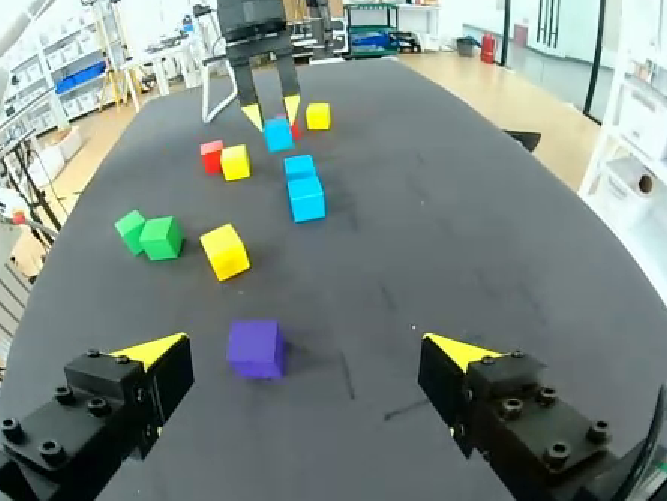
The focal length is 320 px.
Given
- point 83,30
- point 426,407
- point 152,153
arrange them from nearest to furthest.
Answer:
point 426,407
point 152,153
point 83,30

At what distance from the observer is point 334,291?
0.247 m

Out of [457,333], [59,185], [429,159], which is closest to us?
[457,333]

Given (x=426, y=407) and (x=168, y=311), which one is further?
(x=168, y=311)

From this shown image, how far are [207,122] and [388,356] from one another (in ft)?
1.624

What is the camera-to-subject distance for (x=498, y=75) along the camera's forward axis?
3.081 metres

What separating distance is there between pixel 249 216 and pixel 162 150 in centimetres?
26.2

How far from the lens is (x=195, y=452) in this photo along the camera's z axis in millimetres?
158

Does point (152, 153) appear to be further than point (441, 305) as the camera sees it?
Yes

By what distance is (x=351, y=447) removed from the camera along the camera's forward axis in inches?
6.46

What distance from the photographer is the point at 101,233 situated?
12.15 inches

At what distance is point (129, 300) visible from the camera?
242 mm

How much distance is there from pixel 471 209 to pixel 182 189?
1.106 feet

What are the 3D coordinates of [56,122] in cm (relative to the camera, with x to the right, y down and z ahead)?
(-400.0, -177.8, 296.4)

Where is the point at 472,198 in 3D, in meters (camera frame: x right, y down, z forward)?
(0.152, -0.054, 0.318)

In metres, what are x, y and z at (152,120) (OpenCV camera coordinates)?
(-0.383, -0.271, 0.551)

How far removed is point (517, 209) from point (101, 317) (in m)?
0.432

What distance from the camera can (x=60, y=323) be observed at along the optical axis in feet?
0.718

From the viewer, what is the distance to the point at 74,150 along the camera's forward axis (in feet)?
7.565

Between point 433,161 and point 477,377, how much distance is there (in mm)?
345

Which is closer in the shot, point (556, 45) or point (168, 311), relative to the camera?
point (168, 311)

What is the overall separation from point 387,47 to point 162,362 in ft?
15.385

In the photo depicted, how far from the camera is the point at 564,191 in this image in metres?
0.322
